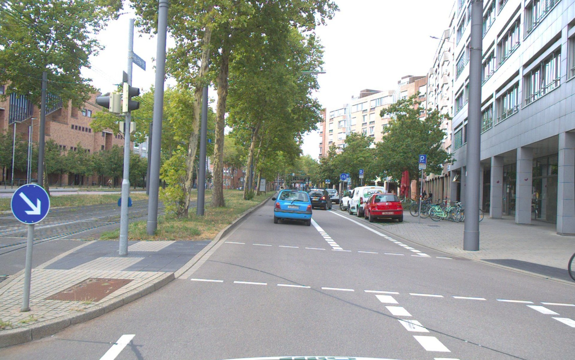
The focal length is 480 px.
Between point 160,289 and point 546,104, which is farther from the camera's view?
point 546,104

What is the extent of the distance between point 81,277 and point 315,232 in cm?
1107

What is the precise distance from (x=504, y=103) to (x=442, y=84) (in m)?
33.8

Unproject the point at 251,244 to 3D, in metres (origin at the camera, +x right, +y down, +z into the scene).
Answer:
(-1.08, 1.70, 12.76)

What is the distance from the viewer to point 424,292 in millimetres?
8009

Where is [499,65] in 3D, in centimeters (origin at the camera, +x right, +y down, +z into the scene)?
(1291, -658, 3003)

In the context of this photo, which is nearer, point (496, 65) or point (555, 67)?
point (555, 67)

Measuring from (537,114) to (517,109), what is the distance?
14.1 feet

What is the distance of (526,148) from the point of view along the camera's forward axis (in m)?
23.9

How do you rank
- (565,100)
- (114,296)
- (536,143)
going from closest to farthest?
1. (114,296)
2. (565,100)
3. (536,143)

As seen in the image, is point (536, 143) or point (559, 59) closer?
point (559, 59)

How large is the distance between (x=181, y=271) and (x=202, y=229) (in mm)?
6203

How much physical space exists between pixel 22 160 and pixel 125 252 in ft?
232

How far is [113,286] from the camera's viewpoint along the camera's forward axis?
6770mm

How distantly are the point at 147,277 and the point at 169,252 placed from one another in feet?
11.0

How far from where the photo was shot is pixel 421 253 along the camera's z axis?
522 inches

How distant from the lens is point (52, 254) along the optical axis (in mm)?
10435

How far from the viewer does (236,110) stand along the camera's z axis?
151ft

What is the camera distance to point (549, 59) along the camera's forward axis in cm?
2110

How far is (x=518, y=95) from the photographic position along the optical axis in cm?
2578

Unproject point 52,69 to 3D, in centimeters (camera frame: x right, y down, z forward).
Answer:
(-1435, -612, 2900)

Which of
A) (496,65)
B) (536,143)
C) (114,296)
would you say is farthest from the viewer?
(496,65)

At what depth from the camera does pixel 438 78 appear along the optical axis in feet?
220
